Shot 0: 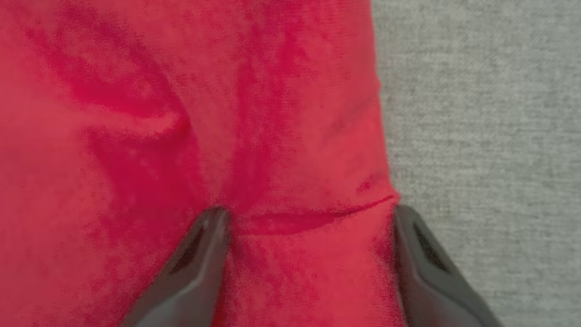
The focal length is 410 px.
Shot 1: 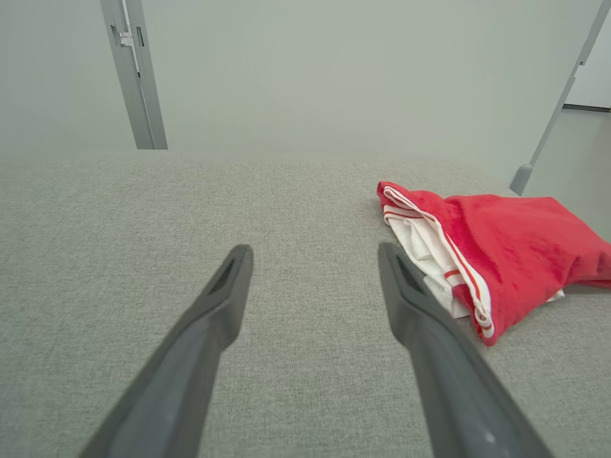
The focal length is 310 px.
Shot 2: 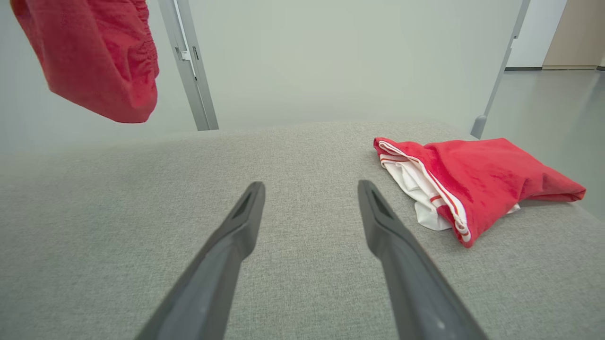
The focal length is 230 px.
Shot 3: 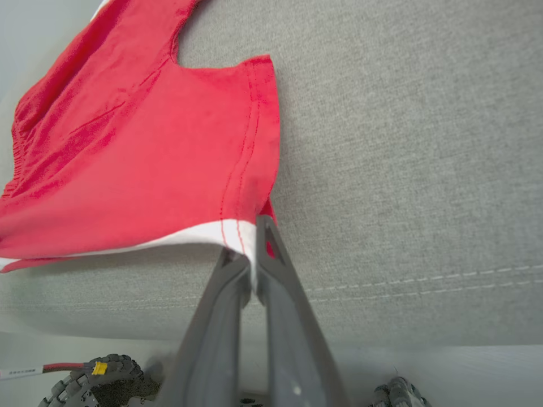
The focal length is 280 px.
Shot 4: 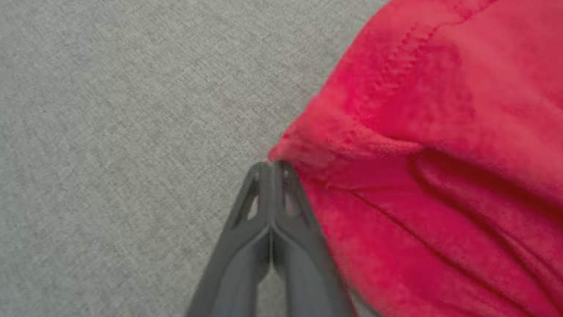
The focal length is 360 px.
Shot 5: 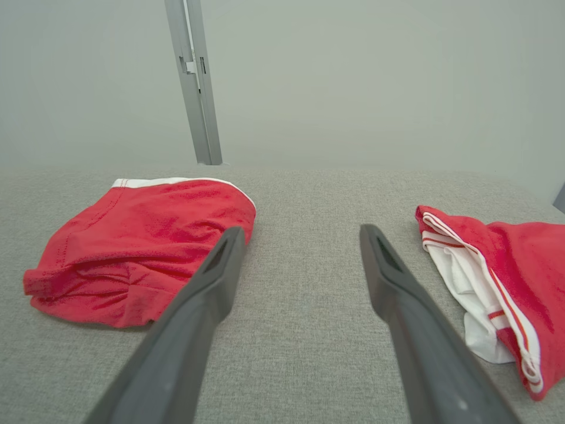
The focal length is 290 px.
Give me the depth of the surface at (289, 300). Maybe 9.3 inches.
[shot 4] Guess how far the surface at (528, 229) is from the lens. Looks like 3.4 inches.
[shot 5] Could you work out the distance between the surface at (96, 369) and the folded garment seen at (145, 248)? Around 3.4 inches.
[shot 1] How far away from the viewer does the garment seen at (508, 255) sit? Roughly 9.6 inches from the viewpoint.
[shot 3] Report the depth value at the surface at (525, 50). The depth is 5.2 inches.
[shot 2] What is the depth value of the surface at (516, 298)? 7.1 inches from the camera.
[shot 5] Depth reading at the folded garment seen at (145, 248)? Roughly 9.0 inches from the viewpoint.
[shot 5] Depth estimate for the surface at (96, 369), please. It's roughly 7.7 inches from the lens.
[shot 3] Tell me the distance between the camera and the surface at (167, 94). Depth: 8.0 inches.
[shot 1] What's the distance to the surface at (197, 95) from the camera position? Close to 27.2 inches.
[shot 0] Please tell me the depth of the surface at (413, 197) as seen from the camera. Depth: 4.0 inches.
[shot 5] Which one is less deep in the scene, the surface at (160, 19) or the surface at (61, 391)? The surface at (61, 391) is closer.
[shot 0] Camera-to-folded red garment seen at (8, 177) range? I'd say 4.1 inches.
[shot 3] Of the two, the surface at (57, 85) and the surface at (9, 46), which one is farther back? Looks like the surface at (9, 46).
